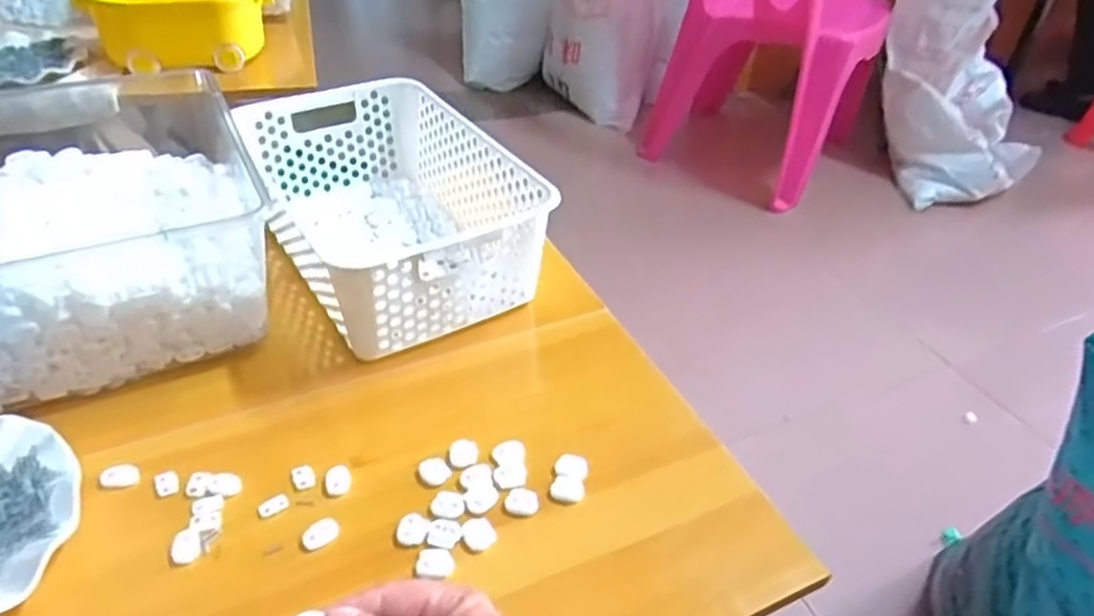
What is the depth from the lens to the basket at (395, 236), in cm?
69.8
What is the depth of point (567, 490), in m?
0.516
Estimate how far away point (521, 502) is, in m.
0.505
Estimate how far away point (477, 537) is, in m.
0.485
